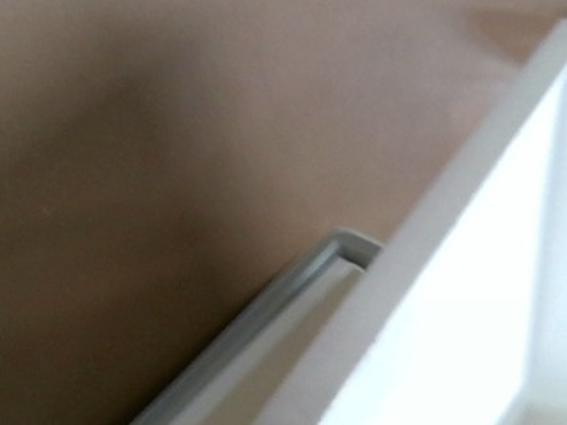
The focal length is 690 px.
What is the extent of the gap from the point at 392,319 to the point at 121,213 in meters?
0.183

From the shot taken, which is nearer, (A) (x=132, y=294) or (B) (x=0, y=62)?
(B) (x=0, y=62)

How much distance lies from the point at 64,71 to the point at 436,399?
0.624ft

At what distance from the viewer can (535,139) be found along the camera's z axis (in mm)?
243

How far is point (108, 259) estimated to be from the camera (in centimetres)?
31.3

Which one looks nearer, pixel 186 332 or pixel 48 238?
pixel 48 238

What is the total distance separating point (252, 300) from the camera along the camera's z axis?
0.410 meters

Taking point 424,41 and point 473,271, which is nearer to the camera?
point 473,271

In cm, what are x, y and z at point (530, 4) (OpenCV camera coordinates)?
(18.7, -15.8, 51.6)

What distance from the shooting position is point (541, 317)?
316 mm

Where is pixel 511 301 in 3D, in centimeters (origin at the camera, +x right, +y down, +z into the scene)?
(9.7, 3.8, 29.2)

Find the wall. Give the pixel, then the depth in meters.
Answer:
(498, 296), 0.279 meters

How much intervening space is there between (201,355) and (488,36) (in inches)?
11.86

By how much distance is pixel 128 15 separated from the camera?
267 mm

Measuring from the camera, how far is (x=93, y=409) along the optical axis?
347 mm

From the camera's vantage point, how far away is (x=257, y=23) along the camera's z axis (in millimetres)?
319

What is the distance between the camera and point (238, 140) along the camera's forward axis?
343 millimetres

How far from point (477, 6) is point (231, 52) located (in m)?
0.221
